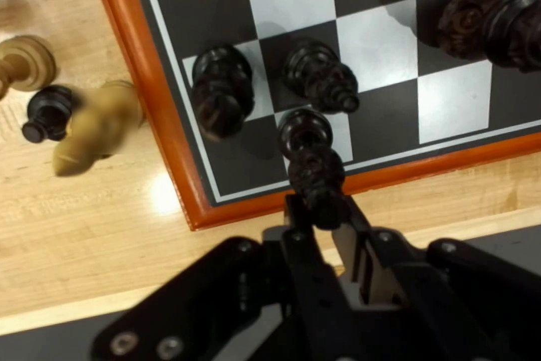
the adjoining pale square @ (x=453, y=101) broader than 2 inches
No.
